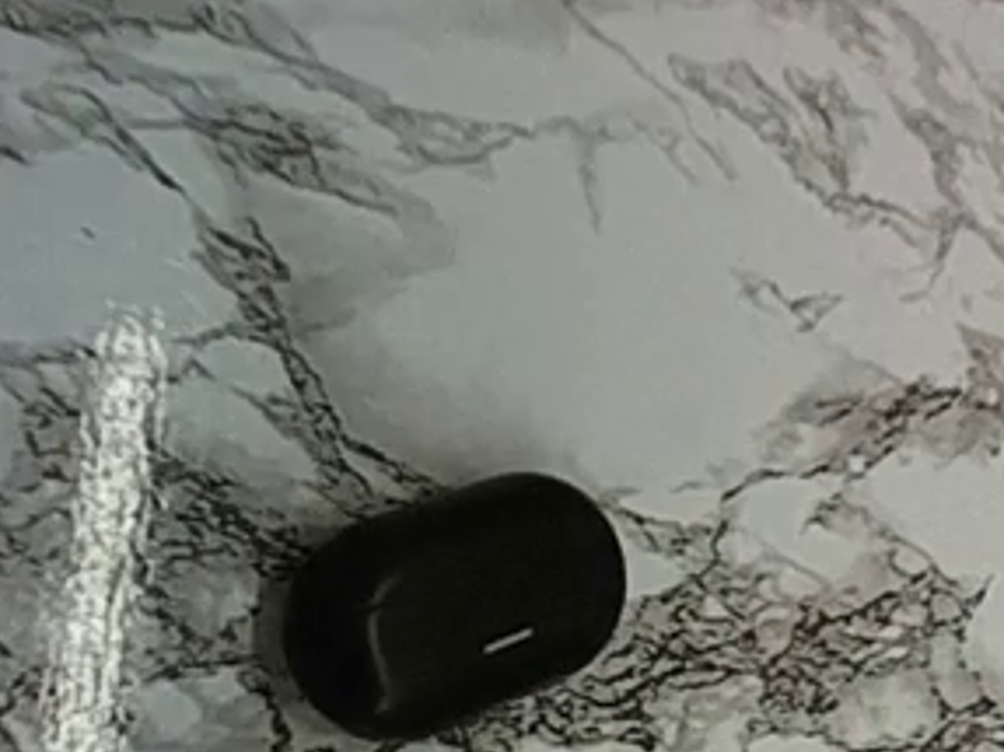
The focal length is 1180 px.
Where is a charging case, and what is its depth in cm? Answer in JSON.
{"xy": [446, 606], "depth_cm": 19.5}
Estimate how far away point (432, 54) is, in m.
0.251
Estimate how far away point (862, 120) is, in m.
0.314
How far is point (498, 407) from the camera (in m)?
0.236
